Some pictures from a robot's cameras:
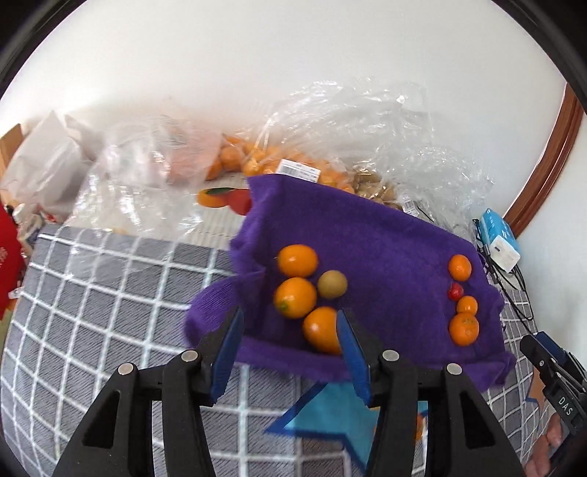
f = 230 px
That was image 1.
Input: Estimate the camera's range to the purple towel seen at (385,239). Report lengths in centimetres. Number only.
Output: 28.0
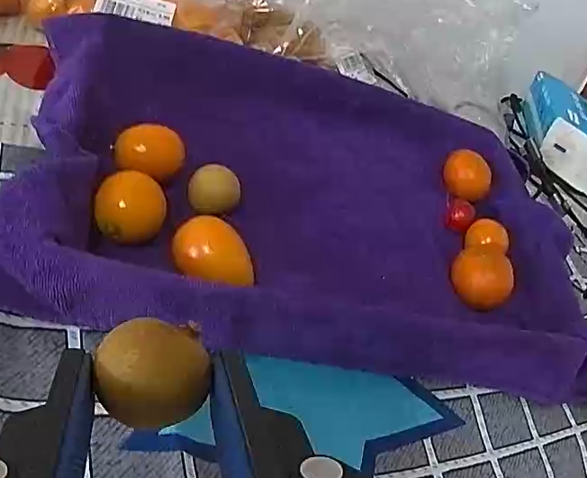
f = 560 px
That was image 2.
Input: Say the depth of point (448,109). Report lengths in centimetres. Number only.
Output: 49.8
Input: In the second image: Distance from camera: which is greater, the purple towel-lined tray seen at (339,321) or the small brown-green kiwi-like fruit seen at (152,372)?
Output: purple towel-lined tray
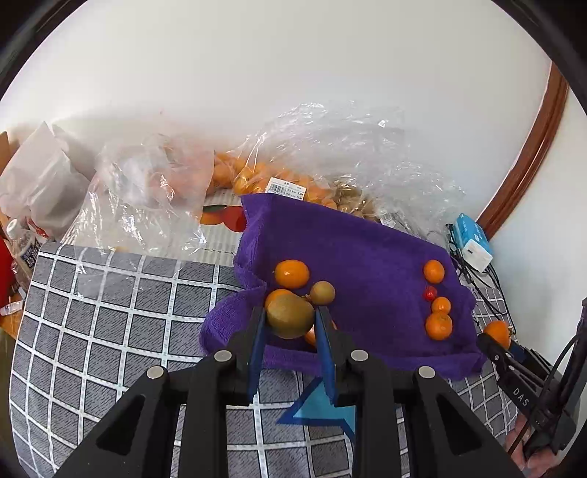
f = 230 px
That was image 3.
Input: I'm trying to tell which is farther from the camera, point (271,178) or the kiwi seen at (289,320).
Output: point (271,178)
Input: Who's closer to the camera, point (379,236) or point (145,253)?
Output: point (145,253)
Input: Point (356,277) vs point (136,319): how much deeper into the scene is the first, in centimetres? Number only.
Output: 10.8
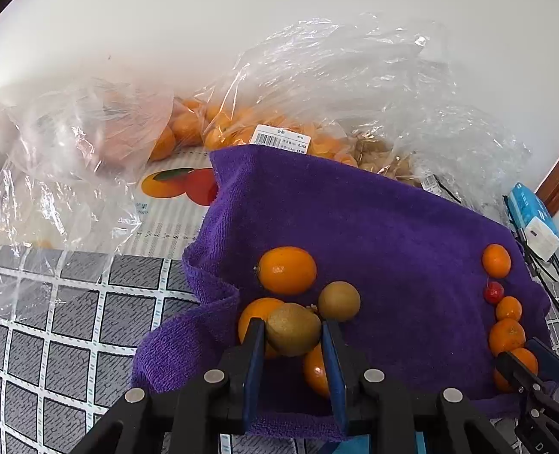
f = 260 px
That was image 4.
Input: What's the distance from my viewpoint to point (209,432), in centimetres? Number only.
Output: 5.0
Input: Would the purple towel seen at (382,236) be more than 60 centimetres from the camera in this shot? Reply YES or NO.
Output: NO
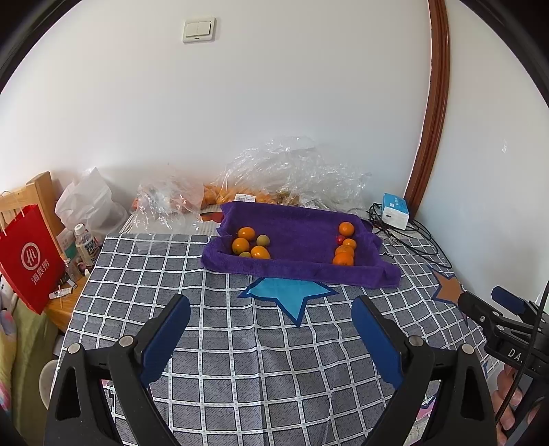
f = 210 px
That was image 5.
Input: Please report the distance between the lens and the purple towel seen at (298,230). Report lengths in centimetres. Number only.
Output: 50.2
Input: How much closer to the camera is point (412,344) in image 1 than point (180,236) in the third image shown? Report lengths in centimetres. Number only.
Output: 3.6
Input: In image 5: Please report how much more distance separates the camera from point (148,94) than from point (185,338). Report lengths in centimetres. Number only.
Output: 16.5
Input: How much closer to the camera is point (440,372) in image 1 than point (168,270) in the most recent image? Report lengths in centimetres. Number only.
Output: 29.6
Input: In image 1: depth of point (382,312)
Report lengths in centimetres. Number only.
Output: 21.0
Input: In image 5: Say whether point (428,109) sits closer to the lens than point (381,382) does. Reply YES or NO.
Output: NO
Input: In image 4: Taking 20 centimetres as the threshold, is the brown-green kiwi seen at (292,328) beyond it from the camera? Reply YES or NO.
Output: NO
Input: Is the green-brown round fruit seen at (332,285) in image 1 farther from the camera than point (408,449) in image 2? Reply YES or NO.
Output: NO
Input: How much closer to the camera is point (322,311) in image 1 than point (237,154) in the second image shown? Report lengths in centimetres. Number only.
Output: 16.3
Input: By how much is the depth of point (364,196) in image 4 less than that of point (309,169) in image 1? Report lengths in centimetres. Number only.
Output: 5.3
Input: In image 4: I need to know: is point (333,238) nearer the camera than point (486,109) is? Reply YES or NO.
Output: YES
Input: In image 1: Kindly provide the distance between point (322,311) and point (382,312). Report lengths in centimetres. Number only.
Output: 8.1
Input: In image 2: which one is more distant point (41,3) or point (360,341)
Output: point (41,3)
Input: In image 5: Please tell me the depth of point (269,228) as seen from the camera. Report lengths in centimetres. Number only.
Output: 49.9
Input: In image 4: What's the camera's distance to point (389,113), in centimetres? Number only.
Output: 28.4
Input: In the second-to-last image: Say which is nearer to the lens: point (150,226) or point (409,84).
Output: point (150,226)
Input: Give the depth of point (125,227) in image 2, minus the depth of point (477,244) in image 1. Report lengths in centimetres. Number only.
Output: -11.2
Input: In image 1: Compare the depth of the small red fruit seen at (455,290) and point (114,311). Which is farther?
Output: small red fruit seen at (455,290)
